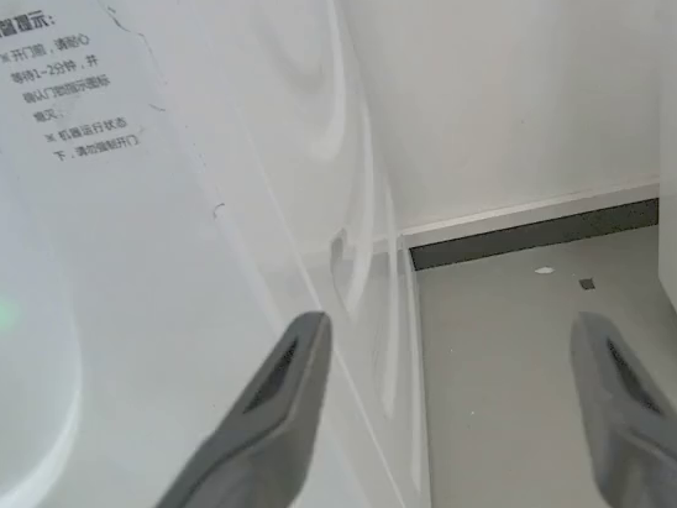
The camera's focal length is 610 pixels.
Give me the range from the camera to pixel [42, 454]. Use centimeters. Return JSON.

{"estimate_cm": 34.6}

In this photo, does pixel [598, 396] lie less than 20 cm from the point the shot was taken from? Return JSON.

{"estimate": true}

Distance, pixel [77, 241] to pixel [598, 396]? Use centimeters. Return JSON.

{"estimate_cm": 20.8}

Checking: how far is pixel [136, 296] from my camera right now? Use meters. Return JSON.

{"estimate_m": 0.256}

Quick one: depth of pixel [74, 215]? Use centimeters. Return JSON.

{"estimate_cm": 23.7}

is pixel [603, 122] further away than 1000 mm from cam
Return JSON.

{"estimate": false}

